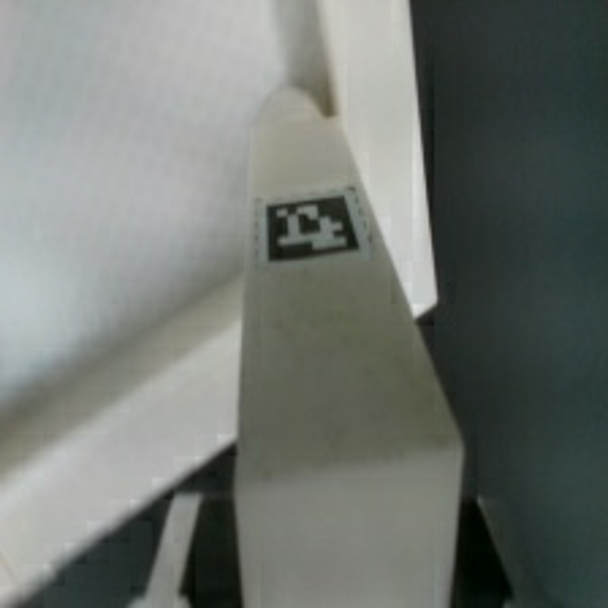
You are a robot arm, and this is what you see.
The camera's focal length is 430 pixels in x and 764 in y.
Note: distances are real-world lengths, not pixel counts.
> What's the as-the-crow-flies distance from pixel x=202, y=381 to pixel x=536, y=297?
around 164 millimetres
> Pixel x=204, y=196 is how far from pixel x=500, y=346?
around 152 millimetres
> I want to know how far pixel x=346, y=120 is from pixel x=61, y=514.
around 143 millimetres
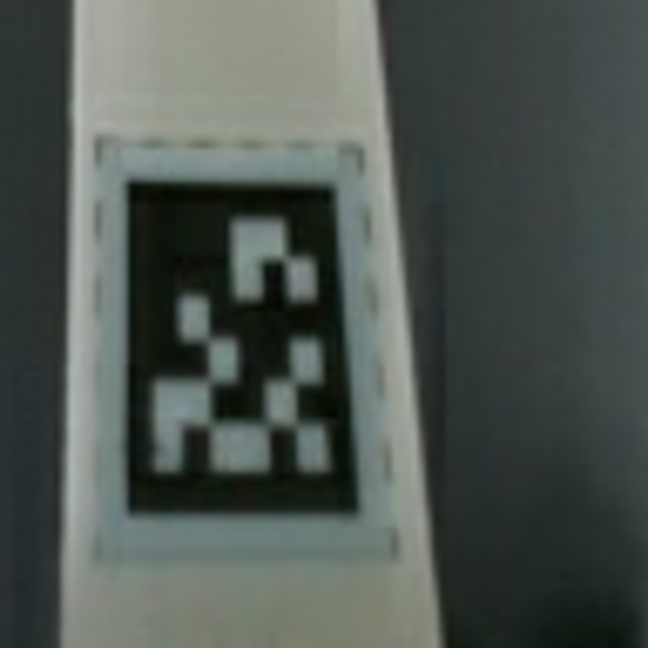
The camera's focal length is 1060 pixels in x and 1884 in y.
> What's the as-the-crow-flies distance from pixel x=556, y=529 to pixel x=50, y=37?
around 234 millimetres
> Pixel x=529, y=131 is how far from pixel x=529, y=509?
around 111 millimetres
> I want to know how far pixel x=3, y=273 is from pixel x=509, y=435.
around 184 millimetres
